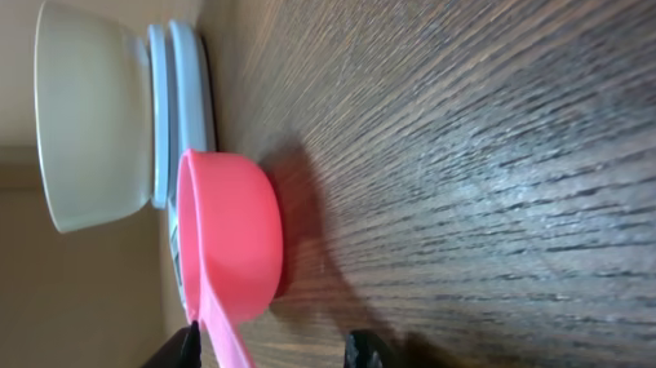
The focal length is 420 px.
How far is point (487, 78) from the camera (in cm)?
6.7
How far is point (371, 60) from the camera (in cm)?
9.9
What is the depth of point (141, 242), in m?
1.045
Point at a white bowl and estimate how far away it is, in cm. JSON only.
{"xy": [93, 85], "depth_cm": 25.1}
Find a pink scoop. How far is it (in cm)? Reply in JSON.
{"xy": [230, 240], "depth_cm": 14.1}
